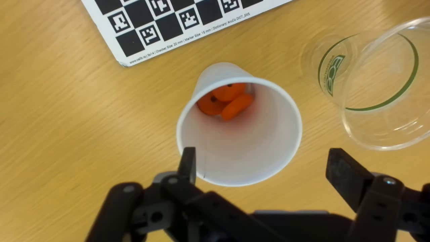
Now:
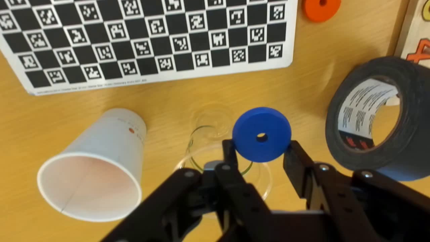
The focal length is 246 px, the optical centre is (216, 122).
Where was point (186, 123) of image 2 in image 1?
[296, 64]
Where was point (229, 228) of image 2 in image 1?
on the gripper
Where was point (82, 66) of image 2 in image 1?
[177, 12]
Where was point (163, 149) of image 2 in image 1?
hidden
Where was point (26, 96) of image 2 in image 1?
[117, 72]
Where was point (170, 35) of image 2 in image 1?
out of view
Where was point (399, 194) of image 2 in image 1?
on the gripper
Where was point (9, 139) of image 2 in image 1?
[103, 132]
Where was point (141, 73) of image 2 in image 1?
[244, 5]
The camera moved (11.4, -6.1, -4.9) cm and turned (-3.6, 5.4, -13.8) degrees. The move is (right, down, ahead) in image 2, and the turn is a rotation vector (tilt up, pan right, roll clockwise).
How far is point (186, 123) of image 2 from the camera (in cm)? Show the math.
Same point in image 1: (296, 64)
Lens distortion: small
With the camera's turn undone = (296, 64) rotated by (3.6, -5.4, 13.8) degrees = (285, 67)
Parallax in x = 285 - 186 = 99 px
Pixels from centre = 285 - 216 = 69 px
Depth = (focal length * move right - pixels from centre * move ahead) / parallax = (246 * 11.4 - 69 * (-4.9)) / 99 = (2804.4 - (-338.1)) / 99 = 3142.5 / 99 = 31.7 cm
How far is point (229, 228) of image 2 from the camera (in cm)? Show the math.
Same point in image 1: it moves with the camera, so can't triangulate
Depth ≈ 9.0 cm
